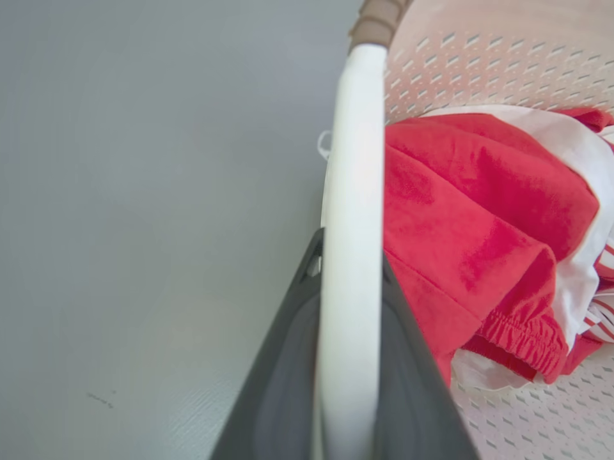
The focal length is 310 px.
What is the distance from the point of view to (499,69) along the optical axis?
14.8cm

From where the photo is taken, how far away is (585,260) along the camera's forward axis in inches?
5.89

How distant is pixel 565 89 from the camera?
0.16m

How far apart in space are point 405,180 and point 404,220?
0.056 ft

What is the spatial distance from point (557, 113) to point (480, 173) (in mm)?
71

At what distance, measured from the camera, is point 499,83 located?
0.16 metres

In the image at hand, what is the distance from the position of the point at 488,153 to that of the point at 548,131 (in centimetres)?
5.0

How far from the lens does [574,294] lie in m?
0.16

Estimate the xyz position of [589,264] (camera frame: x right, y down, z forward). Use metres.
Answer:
(0.151, 0.019, 0.152)

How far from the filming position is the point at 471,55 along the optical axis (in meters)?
0.14

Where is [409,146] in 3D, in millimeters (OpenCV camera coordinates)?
(47, -38, 139)

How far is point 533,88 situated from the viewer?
15.8 cm

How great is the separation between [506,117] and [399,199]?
96mm

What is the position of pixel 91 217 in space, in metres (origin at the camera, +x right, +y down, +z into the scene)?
(-0.148, -0.009, 0.224)

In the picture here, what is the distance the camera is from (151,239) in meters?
0.23

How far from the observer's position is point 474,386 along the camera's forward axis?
17.4 centimetres

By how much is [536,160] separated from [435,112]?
0.194 ft
